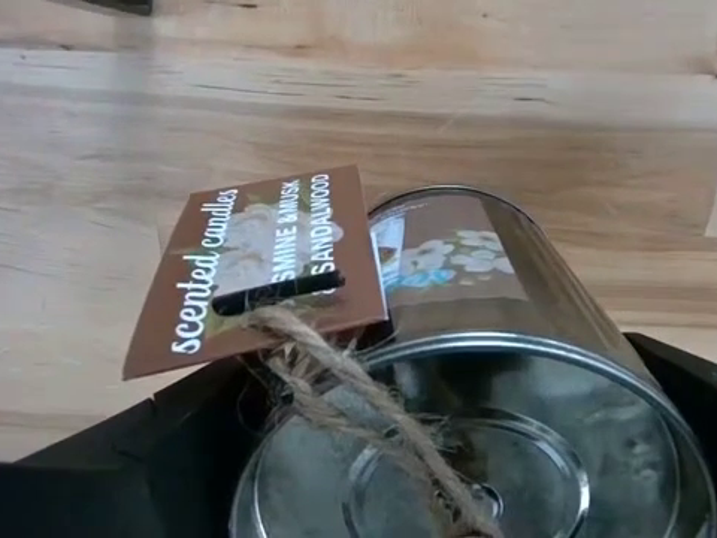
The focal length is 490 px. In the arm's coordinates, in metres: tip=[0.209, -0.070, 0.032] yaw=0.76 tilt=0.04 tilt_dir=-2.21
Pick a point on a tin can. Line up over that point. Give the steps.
Tin can: pixel (510, 359)
Spot straight below the gripper: (461, 352)
Gap right in the picture ≈ 0.004 m
Gap up in the picture ≈ 0.021 m
Picture right, in the arm's axes = (cos(yaw), sin(yaw)) = (cos(0.76), sin(0.76)) = (0.725, 0.689)
Picture up, in the arm's axes = (-sin(yaw), cos(yaw)) = (-0.689, 0.725)
Move = gap right · picture right + gap up · picture up = 0.004 · (0.725, 0.689) + 0.021 · (-0.689, 0.725) = (-0.012, 0.018) m
Goal = tip + move = (0.209, -0.070) + (-0.012, 0.018) = (0.197, -0.052) m
Length of the move = √((-0.012)² + 0.018²) = 0.022 m
Lined up already (within 0.02 m)? 0.022 ≥ 0.02, so no
